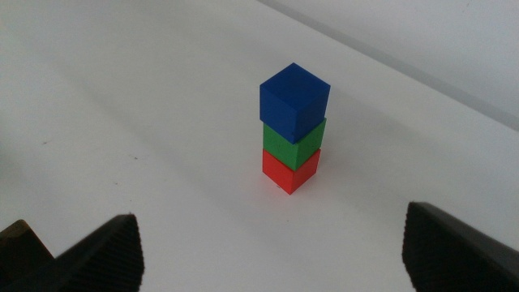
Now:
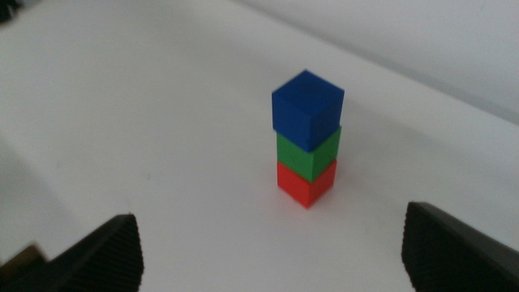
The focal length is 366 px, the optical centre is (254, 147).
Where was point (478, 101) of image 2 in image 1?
[459, 94]
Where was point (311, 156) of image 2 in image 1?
[296, 147]
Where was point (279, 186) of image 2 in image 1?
[263, 171]
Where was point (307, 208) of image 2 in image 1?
[290, 193]
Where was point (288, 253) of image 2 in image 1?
[269, 237]
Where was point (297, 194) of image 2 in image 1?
[280, 180]
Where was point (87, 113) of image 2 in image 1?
[74, 91]
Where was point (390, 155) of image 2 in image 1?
[371, 145]
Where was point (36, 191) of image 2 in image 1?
[23, 168]
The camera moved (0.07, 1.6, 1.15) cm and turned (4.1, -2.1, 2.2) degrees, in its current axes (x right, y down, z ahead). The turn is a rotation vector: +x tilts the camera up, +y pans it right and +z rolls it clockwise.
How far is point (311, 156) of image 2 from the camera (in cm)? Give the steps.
In image 1: (296, 147)
Lens distortion: small
Corrected for the turn = (296, 147) rotated by (-4.1, 2.1, -2.2) degrees = (310, 171)
Disparity in y = 171 - 156 = 15 px
Pixels from centre = 171 - 147 = 24 px
Depth = (focal length · move down - pixels from centre · move ahead) / disparity = (366 · 1.6 - 24 · 1.15) / 15 = (585.6 - 27.6) / 15 = 558 / 15 = 37.2 cm
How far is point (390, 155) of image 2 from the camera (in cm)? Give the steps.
In image 1: (371, 145)
Lens distortion: small
Corrected for the turn = (371, 145) rotated by (-4.1, 2.1, -2.2) degrees = (387, 167)
Disparity in y = 167 - 155 = 12 px
Pixels from centre = 167 - 147 = 20 px
Depth = (focal length · move down - pixels from centre · move ahead) / disparity = (366 · 1.6 - 20 · 1.15) / 12 = (585.6 - 23) / 12 = 562.6 / 12 = 46.9 cm
